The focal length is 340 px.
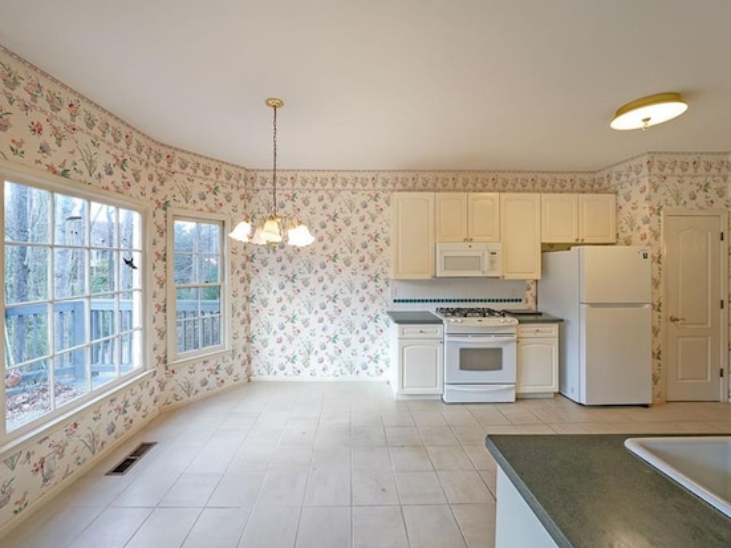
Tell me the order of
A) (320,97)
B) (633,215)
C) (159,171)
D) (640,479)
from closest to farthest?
(640,479), (320,97), (159,171), (633,215)

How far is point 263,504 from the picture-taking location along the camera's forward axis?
2.02 meters

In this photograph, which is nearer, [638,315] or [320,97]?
[320,97]

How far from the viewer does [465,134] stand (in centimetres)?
302

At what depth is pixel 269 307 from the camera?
4.08 metres

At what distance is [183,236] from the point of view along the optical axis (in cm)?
345

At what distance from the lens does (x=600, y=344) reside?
3474mm

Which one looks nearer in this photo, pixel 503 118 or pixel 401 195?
pixel 503 118

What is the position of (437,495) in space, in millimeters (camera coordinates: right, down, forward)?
(444, 1391, 2139)

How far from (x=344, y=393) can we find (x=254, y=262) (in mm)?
1887

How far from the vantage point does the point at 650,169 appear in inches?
142

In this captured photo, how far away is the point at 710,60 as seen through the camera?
1.97 meters

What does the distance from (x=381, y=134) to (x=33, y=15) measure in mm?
2253

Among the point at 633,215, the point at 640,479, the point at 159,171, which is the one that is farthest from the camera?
the point at 633,215

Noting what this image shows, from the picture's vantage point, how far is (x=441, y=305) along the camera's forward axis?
13.8ft

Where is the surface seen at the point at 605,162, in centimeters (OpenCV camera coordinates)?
(265, -124, 383)

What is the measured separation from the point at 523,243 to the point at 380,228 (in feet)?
5.45

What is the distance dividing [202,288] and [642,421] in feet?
14.9

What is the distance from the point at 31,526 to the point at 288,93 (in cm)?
298

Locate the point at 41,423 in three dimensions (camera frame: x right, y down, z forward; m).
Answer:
(-1.99, 0.92, 2.00)

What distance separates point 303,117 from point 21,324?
90.4 inches

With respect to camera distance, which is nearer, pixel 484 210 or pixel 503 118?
pixel 503 118

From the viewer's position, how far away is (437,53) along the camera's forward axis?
6.11ft
